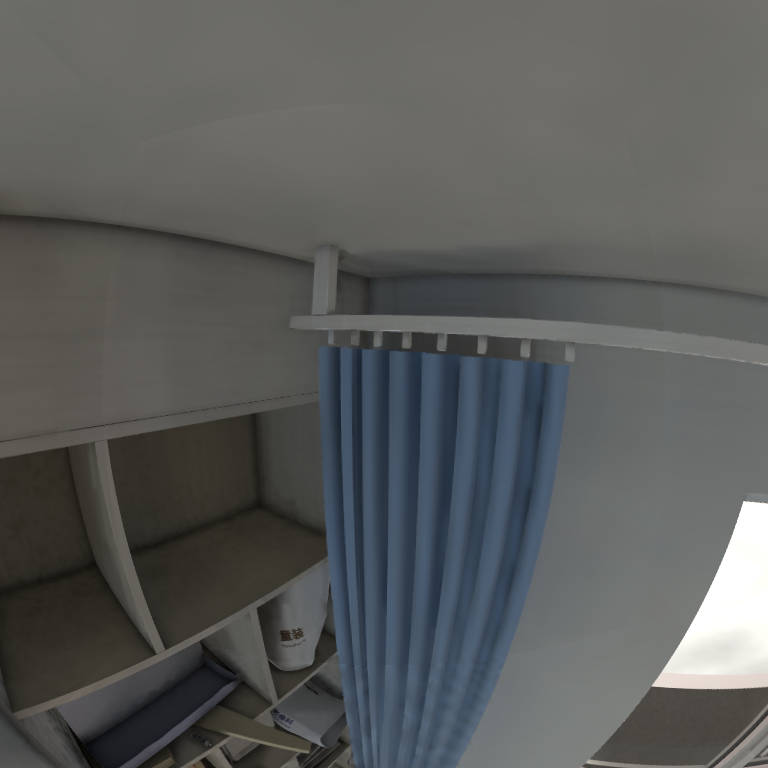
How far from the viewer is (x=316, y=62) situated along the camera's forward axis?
4.70 inches

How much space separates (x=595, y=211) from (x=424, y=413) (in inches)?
11.74

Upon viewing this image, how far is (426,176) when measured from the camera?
25.4 centimetres

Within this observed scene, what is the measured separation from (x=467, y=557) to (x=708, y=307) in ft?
1.89

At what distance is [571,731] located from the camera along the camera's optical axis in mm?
554

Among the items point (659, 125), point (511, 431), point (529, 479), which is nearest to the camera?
point (659, 125)

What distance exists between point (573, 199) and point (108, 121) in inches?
13.99

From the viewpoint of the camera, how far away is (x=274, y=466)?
35.83 inches

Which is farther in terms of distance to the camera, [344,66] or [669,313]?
[669,313]

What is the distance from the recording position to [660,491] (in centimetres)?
48.9

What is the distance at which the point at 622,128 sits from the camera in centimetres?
13.6

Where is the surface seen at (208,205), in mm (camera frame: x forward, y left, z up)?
(306, 180, 183)

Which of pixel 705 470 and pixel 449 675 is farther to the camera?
pixel 449 675

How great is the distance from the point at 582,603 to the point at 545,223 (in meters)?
0.71

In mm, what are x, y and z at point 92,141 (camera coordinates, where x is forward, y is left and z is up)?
(143, 196, 163)

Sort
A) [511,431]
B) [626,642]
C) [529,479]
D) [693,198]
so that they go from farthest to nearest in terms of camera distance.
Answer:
1. [626,642]
2. [529,479]
3. [511,431]
4. [693,198]

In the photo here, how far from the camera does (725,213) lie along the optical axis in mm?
181

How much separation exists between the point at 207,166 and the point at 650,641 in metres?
1.05

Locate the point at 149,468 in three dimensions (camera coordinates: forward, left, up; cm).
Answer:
(66.9, 52.5, -18.9)

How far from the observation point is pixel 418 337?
0.73m

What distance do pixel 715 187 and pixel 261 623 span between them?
3.714 ft

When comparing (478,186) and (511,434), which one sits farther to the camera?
(511,434)

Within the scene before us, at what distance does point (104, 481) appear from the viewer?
335mm
